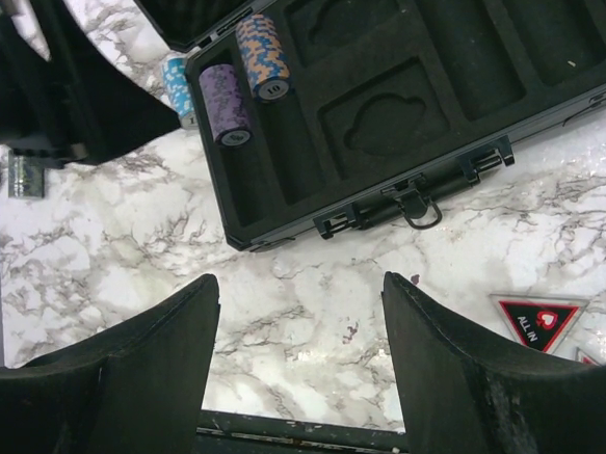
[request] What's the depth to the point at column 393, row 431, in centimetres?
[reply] 37.3
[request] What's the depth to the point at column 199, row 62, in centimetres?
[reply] 41.2
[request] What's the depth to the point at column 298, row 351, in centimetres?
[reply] 41.6
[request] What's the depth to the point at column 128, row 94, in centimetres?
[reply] 27.8
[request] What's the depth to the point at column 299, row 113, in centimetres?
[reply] 37.3
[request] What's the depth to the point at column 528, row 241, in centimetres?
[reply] 32.3
